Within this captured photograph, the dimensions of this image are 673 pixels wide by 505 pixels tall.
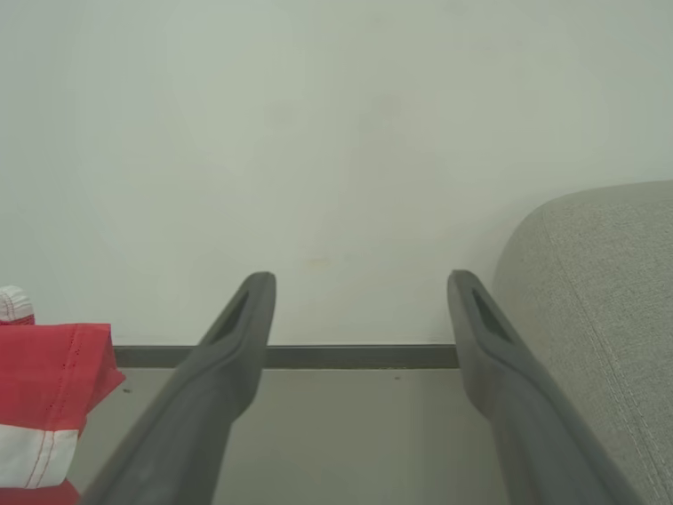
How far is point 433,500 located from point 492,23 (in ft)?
1.75

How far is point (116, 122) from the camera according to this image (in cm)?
55.7

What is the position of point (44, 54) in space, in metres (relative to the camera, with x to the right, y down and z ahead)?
(-0.336, -0.228, 0.530)

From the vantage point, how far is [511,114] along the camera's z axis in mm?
459

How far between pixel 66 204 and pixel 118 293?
15.3 centimetres

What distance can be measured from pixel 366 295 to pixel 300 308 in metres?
0.11

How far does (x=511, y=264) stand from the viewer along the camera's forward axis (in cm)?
43.1

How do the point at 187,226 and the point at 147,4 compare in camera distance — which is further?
the point at 187,226

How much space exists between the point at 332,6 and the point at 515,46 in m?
0.19

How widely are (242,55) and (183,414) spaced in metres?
0.48

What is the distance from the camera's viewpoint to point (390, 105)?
48.1 centimetres

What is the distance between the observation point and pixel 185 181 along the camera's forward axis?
58.1 centimetres

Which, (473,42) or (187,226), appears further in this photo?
(187,226)

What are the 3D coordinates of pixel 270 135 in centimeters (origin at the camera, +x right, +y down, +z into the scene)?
(-7.6, -13.8, 52.7)

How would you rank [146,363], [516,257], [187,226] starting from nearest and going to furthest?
[516,257], [187,226], [146,363]

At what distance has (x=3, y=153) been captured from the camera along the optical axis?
0.61 m

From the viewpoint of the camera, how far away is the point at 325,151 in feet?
1.72

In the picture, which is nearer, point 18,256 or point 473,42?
point 473,42

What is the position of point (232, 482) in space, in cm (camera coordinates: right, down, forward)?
(-13.6, 30.2, 56.6)

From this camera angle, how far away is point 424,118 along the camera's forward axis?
0.48 m

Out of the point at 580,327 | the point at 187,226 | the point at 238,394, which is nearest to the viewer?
the point at 238,394

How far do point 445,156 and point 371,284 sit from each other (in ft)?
0.69

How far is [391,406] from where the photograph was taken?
62.6cm
